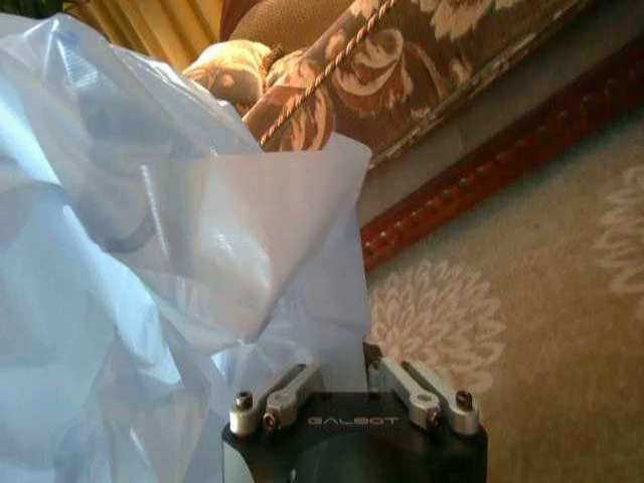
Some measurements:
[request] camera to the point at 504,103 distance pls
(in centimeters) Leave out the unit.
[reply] 63.4
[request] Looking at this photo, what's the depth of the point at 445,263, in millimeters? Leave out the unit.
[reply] 775
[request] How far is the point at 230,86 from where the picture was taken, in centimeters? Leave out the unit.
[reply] 88.3
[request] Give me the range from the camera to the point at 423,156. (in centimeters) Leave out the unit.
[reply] 68.7
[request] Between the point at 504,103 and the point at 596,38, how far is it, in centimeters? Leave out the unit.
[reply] 15.7
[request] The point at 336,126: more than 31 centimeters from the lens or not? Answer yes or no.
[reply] yes
